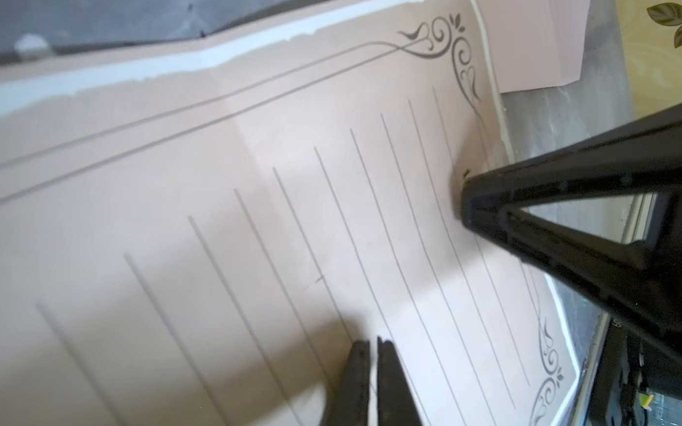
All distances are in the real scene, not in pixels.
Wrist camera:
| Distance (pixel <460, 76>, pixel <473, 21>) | 3 cm |
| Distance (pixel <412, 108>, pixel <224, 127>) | 7 cm |
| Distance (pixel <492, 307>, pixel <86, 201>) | 15 cm |
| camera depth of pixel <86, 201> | 6 cm |
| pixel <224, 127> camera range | 8 cm |
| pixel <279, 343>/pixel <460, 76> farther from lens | Pixel <460, 76> |
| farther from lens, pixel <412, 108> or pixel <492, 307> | Pixel <492, 307> |
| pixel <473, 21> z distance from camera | 14 cm |
